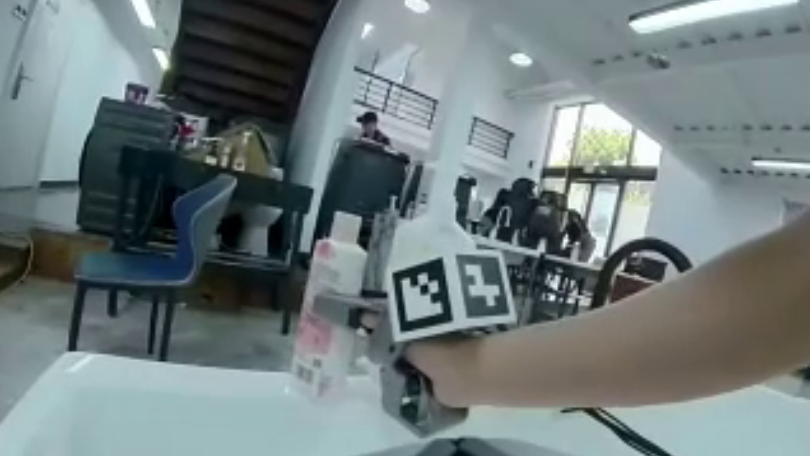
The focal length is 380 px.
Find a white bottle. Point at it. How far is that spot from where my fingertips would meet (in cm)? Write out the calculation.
Where the fingertips would meet: pixel (468, 432), depth ≈ 11.0 cm
White bottle: pixel (324, 345), depth ≈ 40.7 cm
Forward = object depth − fingertip depth = 40.7 − 11.0 = 29.7 cm
Right of the fingertips ≈ -13.7 cm
Down from the fingertips ≈ 4.5 cm
Total distance = √(forward² + right² + down²) = √(29.7² + (-13.7)² + 4.5²) = 33.0 cm
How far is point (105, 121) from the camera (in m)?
1.88
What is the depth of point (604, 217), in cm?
546.5
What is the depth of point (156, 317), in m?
1.41
